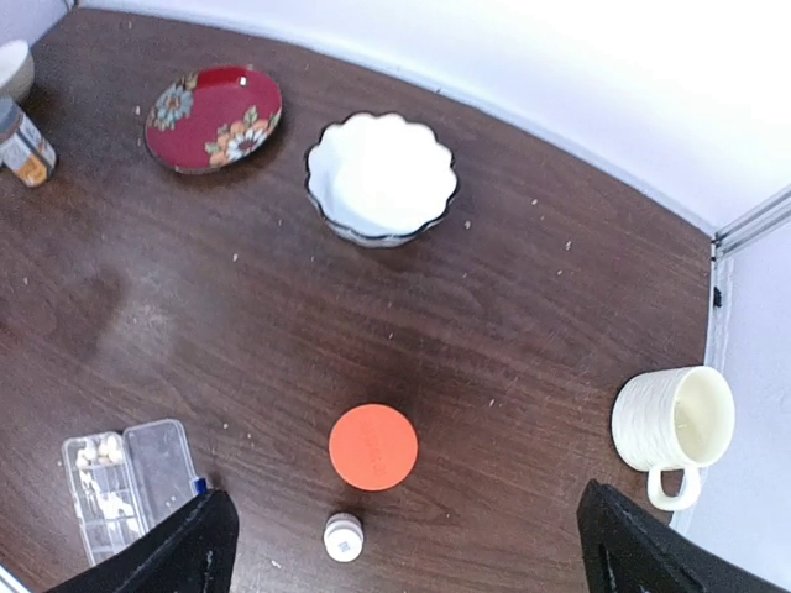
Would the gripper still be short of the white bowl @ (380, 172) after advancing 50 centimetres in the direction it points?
no
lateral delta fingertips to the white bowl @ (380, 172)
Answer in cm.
2.4 left
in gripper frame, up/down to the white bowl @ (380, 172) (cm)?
3.5 up
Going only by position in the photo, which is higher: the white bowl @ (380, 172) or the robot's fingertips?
the white bowl @ (380, 172)
